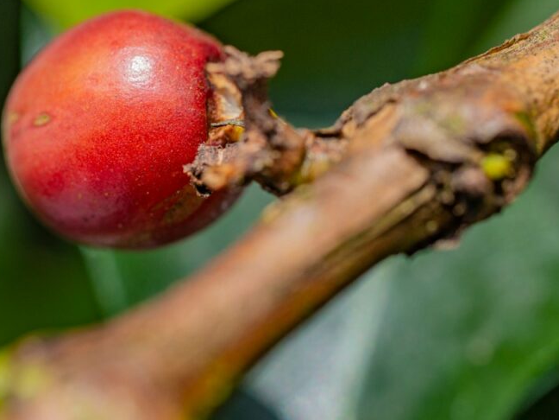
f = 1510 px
**From this photo, how wide is the ripe coffee cherry located at <115, 130>, in centimeters?**
1.5 cm

**Report the depth value at the ripe coffee cherry located at <115, 130>. (in centimeters)**
9.3 cm

